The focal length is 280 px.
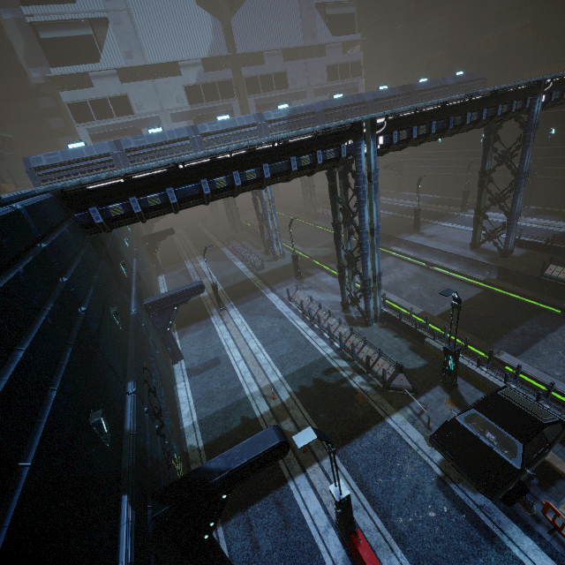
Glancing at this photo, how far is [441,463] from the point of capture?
10859 millimetres

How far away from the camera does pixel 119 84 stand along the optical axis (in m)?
39.4

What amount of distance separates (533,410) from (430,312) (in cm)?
1082

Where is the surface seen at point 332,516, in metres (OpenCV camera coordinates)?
(1.78, 8.32, 10.07)

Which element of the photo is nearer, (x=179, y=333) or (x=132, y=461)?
(x=132, y=461)

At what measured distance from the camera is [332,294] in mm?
22969

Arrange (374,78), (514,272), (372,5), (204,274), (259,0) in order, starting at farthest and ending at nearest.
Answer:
(374,78) → (372,5) → (259,0) → (204,274) → (514,272)

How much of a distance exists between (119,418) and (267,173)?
10.1 m

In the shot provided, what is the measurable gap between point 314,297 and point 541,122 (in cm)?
2908

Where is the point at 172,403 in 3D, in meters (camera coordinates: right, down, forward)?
(-5.83, 6.40, 14.99)

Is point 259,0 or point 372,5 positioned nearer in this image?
point 259,0

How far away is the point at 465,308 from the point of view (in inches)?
789

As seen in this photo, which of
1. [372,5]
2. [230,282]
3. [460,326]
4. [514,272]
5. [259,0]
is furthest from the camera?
[372,5]

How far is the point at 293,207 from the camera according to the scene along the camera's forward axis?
51.4 metres

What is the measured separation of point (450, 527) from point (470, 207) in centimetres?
3494

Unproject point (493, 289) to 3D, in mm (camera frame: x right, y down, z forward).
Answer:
(15663, 493, 21016)

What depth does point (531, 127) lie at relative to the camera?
60.3 ft

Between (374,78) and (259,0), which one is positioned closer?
(259,0)

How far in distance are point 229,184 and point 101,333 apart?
23.6 feet

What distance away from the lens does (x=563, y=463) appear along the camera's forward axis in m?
10.1

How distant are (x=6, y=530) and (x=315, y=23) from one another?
64241 millimetres

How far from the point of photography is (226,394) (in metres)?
15.9

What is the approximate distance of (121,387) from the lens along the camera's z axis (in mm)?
8641
